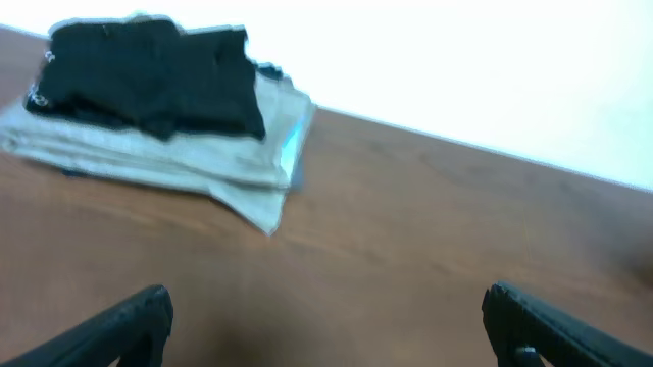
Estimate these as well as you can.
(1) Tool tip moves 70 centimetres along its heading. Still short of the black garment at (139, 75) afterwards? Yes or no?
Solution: No.
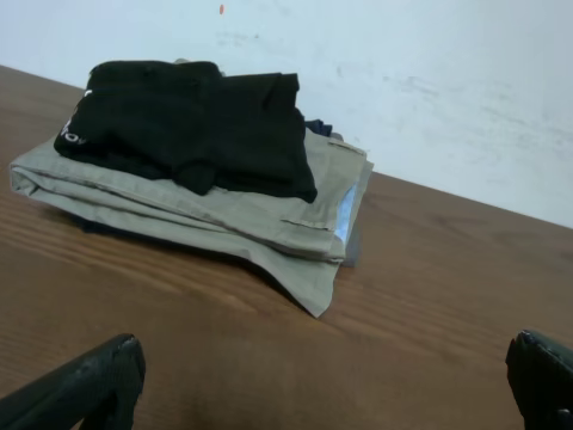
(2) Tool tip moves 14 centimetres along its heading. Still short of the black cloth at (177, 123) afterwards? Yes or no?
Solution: Yes.
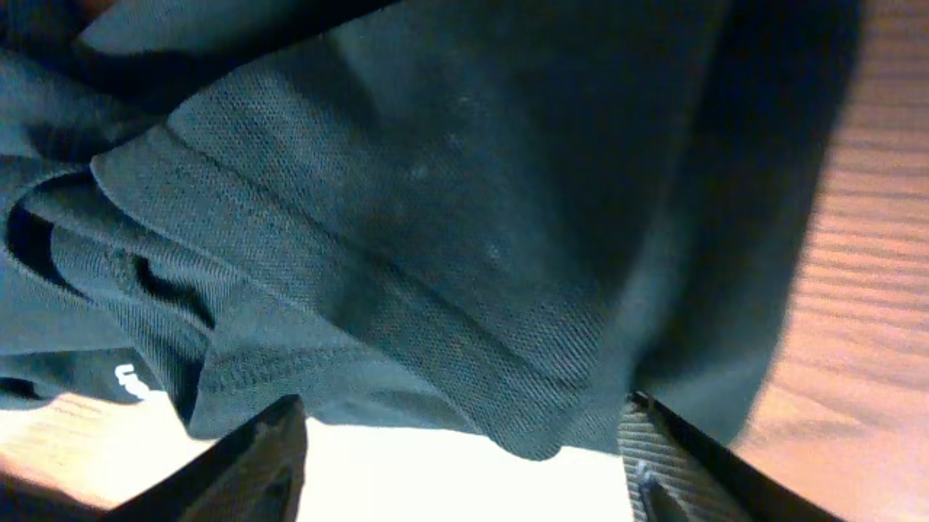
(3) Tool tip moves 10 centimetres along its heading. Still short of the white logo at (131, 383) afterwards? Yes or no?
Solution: No.
